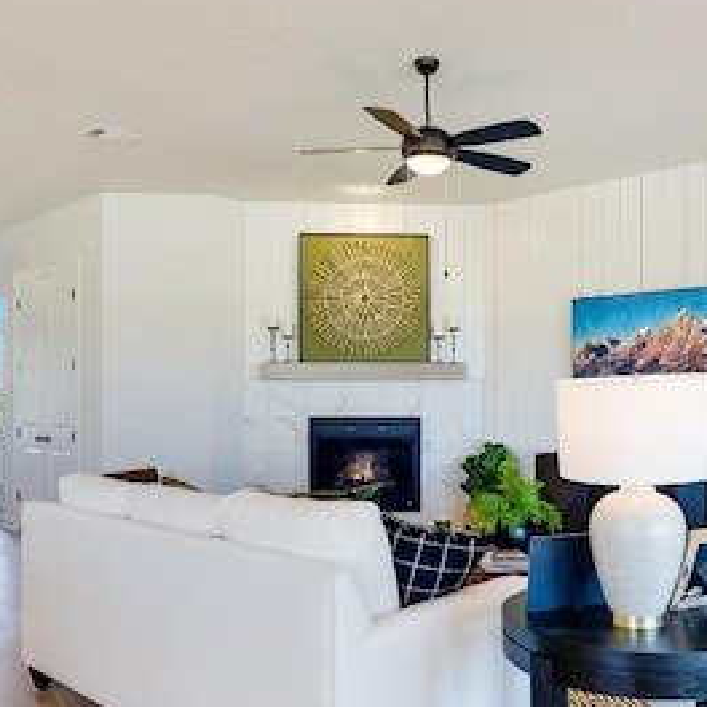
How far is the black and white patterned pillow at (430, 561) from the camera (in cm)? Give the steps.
Edges: (390, 545), (488, 545)
Actual size ~ 28.6 cm
Apparent size = 488 - 390 = 98 px
Focal length ~ 850 px
Distance = focal length * actual size / apparent size = 850 * 28.6 / 98 = 248.1 cm
